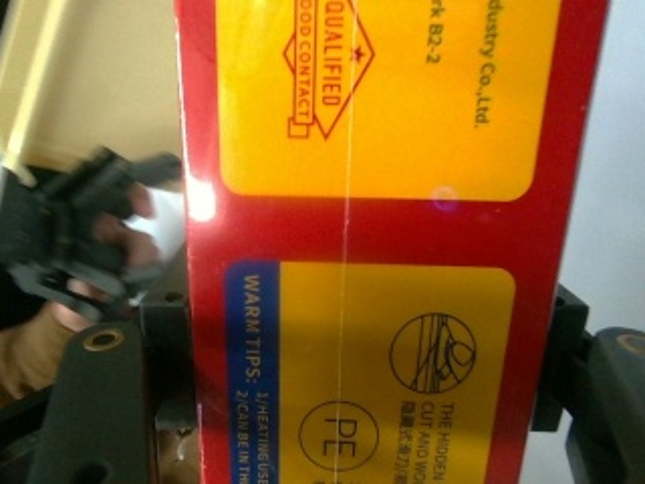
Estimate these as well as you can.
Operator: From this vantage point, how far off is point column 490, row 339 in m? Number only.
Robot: 0.073
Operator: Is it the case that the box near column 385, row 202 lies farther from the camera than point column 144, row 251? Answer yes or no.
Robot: no
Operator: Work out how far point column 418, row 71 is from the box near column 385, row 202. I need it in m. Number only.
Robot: 0.019
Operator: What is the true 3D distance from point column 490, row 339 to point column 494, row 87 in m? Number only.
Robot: 0.039
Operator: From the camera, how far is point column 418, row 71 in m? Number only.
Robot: 0.061
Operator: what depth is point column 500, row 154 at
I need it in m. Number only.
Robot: 0.065
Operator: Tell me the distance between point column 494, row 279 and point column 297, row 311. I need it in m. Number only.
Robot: 0.031
